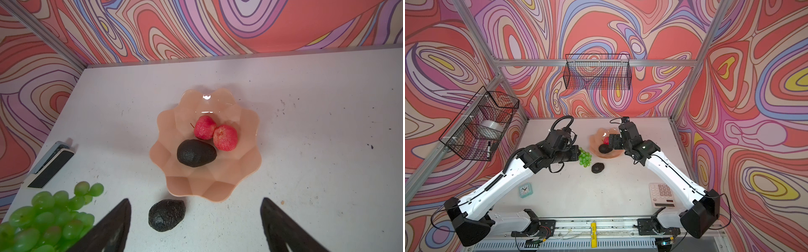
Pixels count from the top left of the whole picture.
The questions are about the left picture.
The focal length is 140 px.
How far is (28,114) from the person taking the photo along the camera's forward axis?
1.752 feet

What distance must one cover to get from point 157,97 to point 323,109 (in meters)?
0.463

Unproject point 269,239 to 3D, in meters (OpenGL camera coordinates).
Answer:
(0.045, -0.063, -0.083)

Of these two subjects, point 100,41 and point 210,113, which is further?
point 100,41

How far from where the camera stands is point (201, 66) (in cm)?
48.7

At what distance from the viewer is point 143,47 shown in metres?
0.544

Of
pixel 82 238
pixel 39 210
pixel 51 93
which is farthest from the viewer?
pixel 51 93

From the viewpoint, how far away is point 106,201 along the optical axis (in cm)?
38.2

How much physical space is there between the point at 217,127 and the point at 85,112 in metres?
0.515

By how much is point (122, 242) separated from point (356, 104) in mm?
495

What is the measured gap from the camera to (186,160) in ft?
1.063

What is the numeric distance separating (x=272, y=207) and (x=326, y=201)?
30.2 cm

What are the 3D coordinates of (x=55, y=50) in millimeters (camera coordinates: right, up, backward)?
(-586, 300, -599)

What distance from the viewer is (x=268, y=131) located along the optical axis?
0.350m

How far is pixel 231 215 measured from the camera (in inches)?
11.88

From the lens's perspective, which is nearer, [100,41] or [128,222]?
[128,222]

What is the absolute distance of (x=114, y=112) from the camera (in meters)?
0.503
